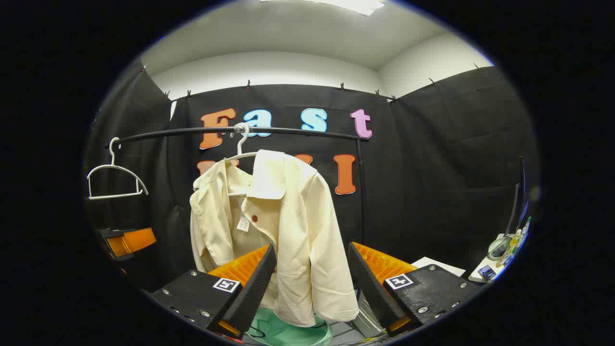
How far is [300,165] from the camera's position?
305 mm

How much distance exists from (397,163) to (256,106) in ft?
4.18

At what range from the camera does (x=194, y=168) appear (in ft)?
2.88

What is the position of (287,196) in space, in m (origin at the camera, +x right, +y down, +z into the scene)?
(-0.041, 0.043, 0.289)

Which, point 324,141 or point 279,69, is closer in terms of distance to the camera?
point 324,141

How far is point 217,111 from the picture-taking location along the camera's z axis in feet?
3.01

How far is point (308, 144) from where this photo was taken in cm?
103.6

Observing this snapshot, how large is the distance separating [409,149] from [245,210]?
1.42 metres

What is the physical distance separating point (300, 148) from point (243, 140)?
0.69m

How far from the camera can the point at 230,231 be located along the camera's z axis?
366 mm

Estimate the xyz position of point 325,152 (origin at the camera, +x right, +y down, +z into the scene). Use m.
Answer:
(0.115, -0.193, 1.055)

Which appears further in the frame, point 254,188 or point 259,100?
point 259,100

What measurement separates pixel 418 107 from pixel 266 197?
1.54m

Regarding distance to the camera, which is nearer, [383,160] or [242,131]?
[242,131]

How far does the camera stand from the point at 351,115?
1.14 m

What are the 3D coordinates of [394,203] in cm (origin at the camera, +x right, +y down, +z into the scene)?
(73.3, 25.7, 115.5)

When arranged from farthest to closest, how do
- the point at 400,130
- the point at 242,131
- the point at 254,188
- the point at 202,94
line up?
the point at 400,130 > the point at 202,94 > the point at 242,131 > the point at 254,188

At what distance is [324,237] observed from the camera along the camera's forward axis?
26.9cm

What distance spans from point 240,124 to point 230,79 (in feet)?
4.51

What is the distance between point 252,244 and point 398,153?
137.4 centimetres

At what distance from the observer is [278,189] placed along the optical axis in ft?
0.96

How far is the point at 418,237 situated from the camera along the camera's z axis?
103.0 cm

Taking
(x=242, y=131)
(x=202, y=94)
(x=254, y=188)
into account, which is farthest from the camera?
(x=202, y=94)
